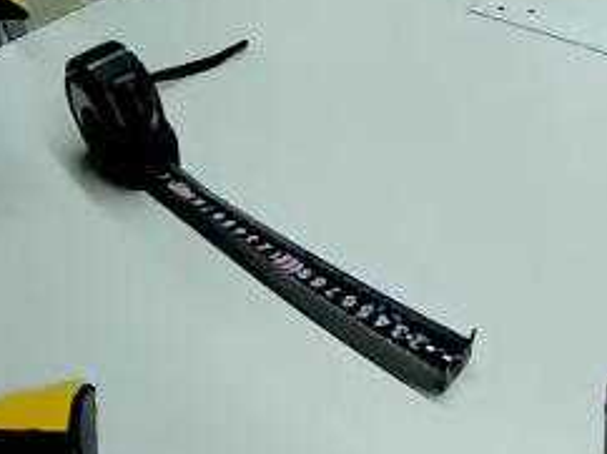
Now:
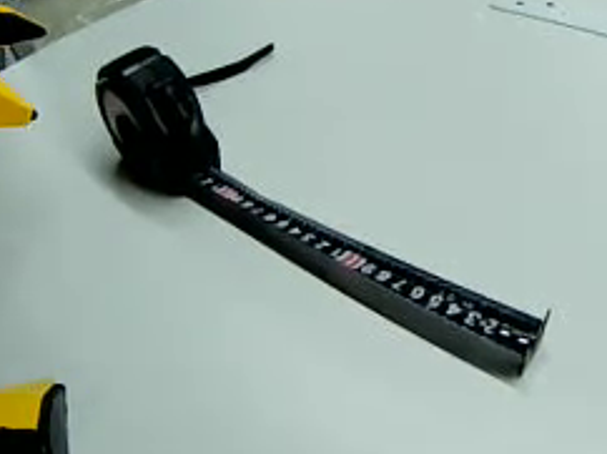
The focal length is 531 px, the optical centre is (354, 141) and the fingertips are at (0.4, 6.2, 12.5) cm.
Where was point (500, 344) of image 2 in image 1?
[423, 360]
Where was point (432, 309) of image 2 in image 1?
[361, 319]
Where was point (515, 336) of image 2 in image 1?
[439, 353]
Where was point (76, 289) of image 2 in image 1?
[35, 277]
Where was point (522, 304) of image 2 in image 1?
[457, 320]
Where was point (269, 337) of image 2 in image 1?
[207, 335]
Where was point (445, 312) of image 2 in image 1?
[373, 323]
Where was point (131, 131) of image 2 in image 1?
[95, 124]
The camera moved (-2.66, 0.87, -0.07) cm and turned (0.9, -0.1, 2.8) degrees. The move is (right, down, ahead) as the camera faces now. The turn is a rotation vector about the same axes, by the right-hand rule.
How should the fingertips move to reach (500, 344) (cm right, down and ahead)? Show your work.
In image 1: (423, 360)
Lens distortion: too large to triangulate
Depth by eye ≈ 20.9 cm
Right of the camera ≈ 6.2 cm
Down from the camera ≈ 8.7 cm
From the fingertips = (right, down, depth) - fingertips = (6.2, 8.7, 20.9) - (0.4, 6.2, 12.5) = (5.8, 2.5, 8.4) cm
Is that point where the fingertips would close? no
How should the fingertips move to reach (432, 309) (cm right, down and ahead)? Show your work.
In image 1: (361, 319)
Lens distortion: small
Without the rotation = (361, 319) rotated by (-0.9, 0.1, -2.8) degrees = (371, 328)
Disparity in x = 371 - 432 = -61 px
Pixels from centre = 371 - 354 = 17 px
Depth = (focal length × move right - pixels from centre × move ahead) / disparity = (531 × (-2.66) - 17 × (-0.07)) / (-61) = (-1412.46 - (-1.19)) / (-61) = -1411.27 / (-61) = 23.1 cm
Right of the camera ≈ 3.5 cm
Down from the camera ≈ 7.7 cm
From the fingertips = (right, down, depth) - fingertips = (3.5, 7.7, 23.1) - (0.4, 6.2, 12.5) = (3.1, 1.5, 10.6) cm
Is that point where the fingertips would close? no
